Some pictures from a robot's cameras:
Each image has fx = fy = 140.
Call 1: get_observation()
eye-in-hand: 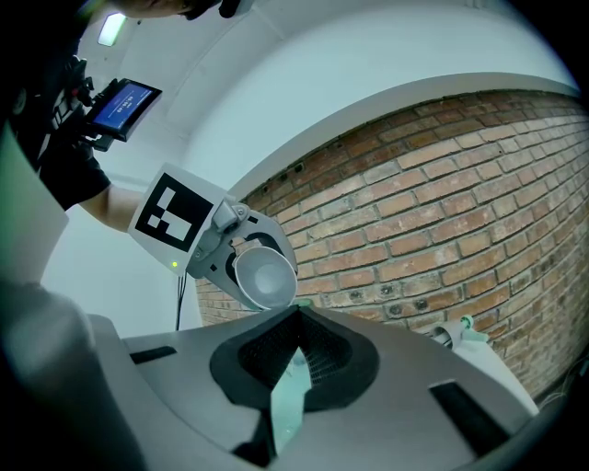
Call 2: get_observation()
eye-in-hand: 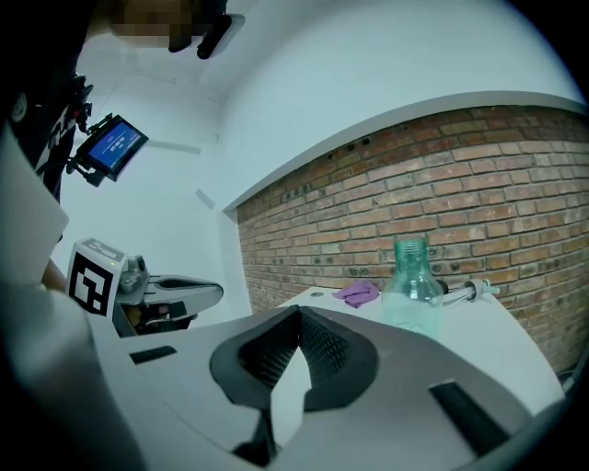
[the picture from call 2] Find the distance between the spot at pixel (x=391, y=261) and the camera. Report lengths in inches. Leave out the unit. 19.7
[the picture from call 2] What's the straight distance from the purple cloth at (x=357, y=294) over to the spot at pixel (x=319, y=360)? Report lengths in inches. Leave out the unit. 20.1
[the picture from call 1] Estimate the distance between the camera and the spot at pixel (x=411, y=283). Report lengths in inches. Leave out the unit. 12.1
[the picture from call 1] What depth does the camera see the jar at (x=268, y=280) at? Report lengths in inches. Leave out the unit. 6.6
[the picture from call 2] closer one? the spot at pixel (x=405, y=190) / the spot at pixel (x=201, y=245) spot at pixel (x=405, y=190)
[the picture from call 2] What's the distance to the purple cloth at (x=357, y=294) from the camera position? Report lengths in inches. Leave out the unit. 20.0
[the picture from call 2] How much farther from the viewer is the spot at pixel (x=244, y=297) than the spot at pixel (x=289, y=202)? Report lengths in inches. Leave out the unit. 17.1
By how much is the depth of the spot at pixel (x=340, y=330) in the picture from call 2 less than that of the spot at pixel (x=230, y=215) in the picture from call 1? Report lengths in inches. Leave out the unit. 2.4
